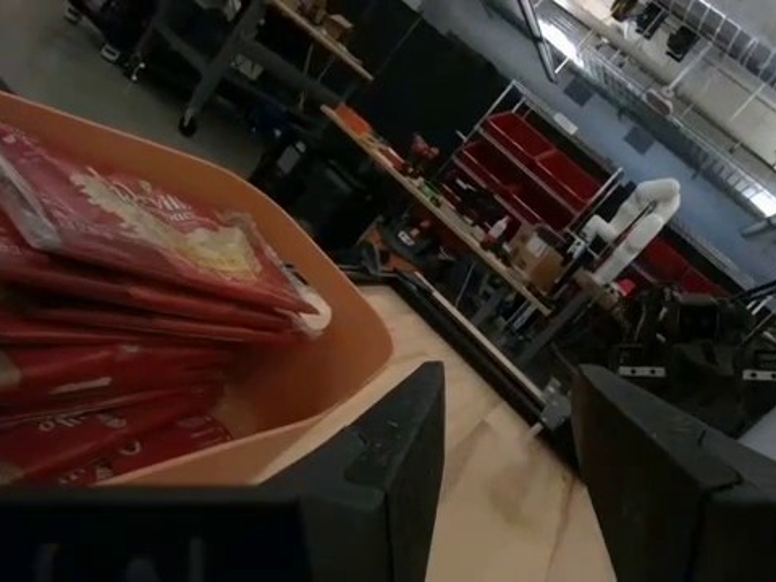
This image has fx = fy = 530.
Point to any tub. If something is missing from the image, reply 'N/A'.
column 317, row 364
Give the pixel coordinates of the stacked bags. If something is missing from the image, reply 'N/A'.
column 91, row 277
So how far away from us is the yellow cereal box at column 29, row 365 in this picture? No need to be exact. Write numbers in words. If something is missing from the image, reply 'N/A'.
N/A
